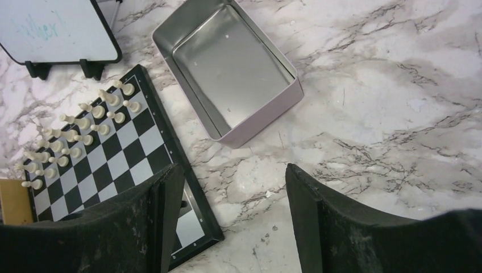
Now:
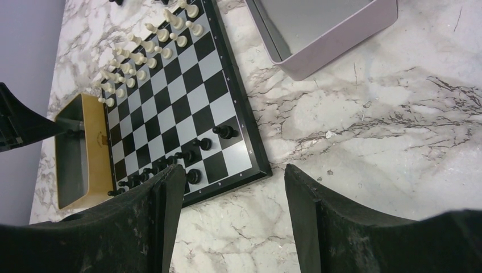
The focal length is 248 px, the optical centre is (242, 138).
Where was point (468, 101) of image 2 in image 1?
[362, 156]
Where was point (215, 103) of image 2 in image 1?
hidden
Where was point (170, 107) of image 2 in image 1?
[112, 183]
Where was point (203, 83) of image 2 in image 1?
[145, 158]
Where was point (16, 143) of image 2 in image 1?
out of view
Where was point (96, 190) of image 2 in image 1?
out of view
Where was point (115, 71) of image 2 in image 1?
[41, 150]
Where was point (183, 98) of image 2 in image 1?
[126, 174]
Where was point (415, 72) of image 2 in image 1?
[324, 136]
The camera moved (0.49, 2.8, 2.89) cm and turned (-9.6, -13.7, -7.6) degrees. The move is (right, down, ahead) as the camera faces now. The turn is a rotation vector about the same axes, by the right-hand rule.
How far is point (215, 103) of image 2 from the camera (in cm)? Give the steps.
In image 1: hidden, so can't triangulate
Depth ~ 30.7 cm
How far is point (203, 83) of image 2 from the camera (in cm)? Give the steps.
In image 1: (145, 158)
Lens distortion: small
Corrected for the turn = (145, 158) rotated by (9.6, 13.7, 7.6) degrees = (209, 108)
Parallax in y = 108 - 83 = 25 px
Pixels from centre = 108 - 138 = -30 px
Depth = (focal length * move down - pixels from centre * move ahead) / parallax = (248 * 2.8 - (-30) * 2.89) / 25 = (694.4 - (-86.7)) / 25 = 781.1 / 25 = 31.2 cm
